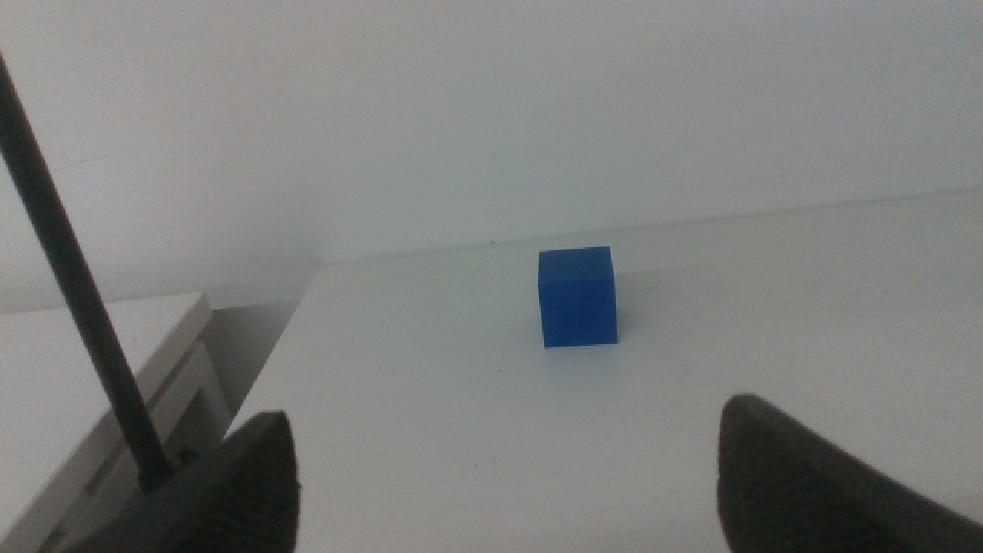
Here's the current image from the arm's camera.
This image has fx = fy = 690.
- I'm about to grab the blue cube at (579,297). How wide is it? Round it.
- 2 inches
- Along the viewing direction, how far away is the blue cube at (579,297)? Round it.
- 18 inches
